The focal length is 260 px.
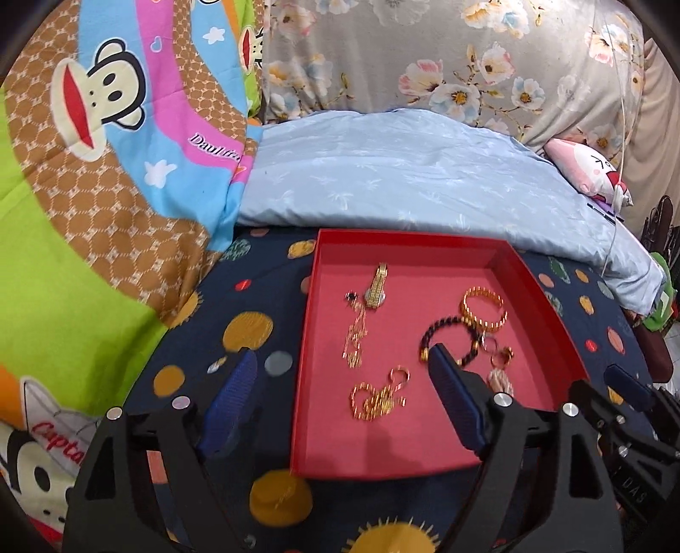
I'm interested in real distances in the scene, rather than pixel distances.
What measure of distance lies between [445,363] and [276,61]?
113.5cm

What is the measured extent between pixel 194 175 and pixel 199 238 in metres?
0.138

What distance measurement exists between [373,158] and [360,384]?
0.477m

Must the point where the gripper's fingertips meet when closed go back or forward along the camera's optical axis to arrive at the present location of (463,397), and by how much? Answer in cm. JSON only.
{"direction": "back", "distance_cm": 5.3}

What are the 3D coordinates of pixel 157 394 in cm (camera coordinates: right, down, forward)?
(-16.8, 10.9, 17.8)

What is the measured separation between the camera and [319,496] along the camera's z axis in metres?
0.132

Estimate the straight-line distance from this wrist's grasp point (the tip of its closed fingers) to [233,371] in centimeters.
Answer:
5.7

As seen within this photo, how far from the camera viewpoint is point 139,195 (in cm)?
26.4

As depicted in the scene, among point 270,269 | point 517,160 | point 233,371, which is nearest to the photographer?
point 233,371

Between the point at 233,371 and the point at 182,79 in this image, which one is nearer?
the point at 233,371

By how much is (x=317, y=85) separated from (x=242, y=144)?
25.28 inches

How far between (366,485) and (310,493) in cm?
3.9

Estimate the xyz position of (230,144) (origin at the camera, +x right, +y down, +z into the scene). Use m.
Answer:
(-0.218, -0.261, 0.439)

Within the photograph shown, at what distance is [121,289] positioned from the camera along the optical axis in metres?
0.201

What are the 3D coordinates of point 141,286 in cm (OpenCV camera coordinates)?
(-21.2, 1.0, 22.1)

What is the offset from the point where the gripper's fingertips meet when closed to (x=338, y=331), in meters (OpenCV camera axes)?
(-0.001, 0.017, 0.114)

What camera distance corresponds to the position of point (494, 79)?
0.688 metres

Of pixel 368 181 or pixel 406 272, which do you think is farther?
pixel 368 181

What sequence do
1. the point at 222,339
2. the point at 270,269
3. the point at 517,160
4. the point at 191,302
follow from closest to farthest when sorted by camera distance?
the point at 222,339 < the point at 191,302 < the point at 270,269 < the point at 517,160

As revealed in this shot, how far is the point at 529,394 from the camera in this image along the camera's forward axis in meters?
0.181

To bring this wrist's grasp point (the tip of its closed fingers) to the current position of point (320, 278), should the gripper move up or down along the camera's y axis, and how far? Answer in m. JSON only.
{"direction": "up", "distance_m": 0.032}

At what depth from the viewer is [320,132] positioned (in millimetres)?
722

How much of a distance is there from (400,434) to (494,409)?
13.0 cm

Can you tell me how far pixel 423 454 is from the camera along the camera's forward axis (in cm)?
15.6

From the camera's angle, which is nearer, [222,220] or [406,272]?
[406,272]

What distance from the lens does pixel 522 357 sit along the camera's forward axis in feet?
0.698

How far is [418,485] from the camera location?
13.7 cm
